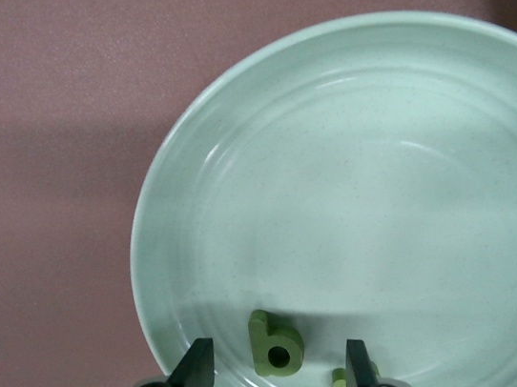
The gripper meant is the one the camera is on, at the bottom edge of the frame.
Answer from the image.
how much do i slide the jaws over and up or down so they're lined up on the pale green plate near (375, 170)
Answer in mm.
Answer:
right: 40 and up: 88
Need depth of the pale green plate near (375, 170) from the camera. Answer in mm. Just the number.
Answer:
150
